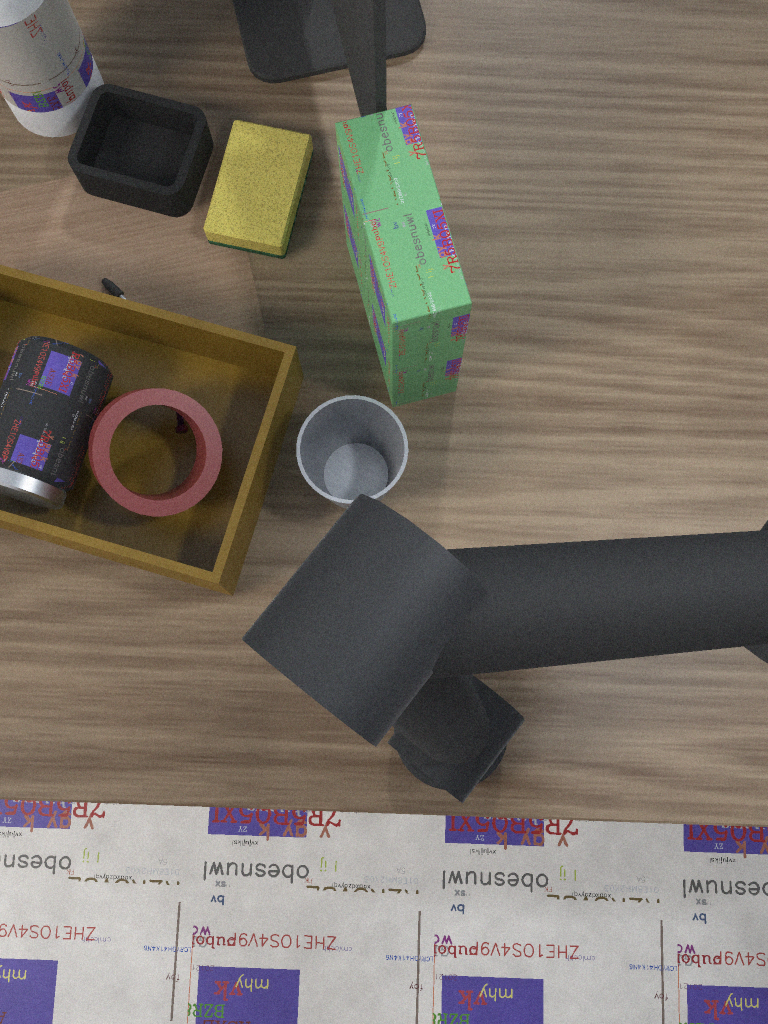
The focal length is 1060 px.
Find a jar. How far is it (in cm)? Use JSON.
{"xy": [48, 418], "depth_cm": 83.7}
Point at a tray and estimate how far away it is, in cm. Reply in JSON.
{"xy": [141, 150], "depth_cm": 96.7}
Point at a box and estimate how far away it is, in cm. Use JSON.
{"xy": [402, 254], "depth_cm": 74.0}
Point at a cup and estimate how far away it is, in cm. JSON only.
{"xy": [352, 449], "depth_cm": 90.8}
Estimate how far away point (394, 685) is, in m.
0.399
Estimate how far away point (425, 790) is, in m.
0.854
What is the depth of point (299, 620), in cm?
39.7
